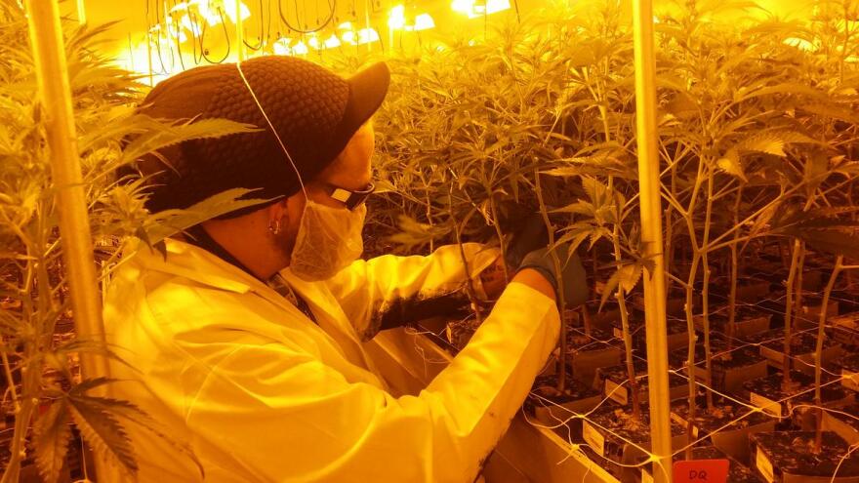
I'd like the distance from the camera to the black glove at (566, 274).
126.4cm
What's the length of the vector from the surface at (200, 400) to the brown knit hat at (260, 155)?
28.4cm
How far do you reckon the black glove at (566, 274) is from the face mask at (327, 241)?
34.5cm
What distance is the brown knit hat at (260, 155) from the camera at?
103.6cm
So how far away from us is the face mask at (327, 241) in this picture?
115.4cm
